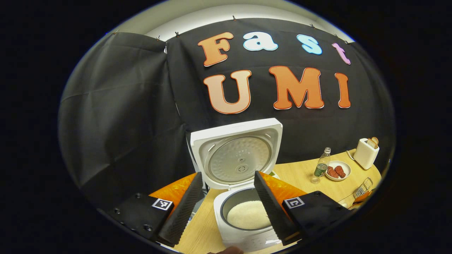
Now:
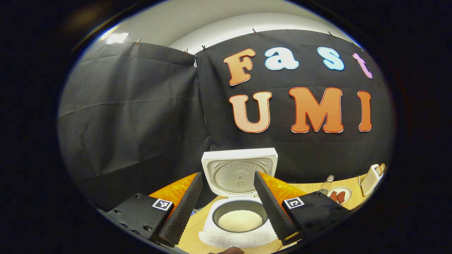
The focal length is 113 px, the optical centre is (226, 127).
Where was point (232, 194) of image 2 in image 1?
[233, 185]
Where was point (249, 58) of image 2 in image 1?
[227, 40]
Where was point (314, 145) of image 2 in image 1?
[297, 121]
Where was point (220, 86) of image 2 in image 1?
[193, 69]
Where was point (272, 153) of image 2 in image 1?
[277, 123]
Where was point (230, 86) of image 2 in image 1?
[204, 67]
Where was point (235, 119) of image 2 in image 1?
[211, 101]
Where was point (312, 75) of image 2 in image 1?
[291, 56]
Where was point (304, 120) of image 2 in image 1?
[286, 96]
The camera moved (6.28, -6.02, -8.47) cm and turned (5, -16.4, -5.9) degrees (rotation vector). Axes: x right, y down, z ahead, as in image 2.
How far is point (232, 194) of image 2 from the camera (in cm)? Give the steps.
In image 1: (233, 185)
Lens distortion: too large to triangulate
Depth ≈ 38.2 cm
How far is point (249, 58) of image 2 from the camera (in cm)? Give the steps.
In image 1: (227, 40)
Lens distortion: too large to triangulate
Depth ≈ 67.9 cm
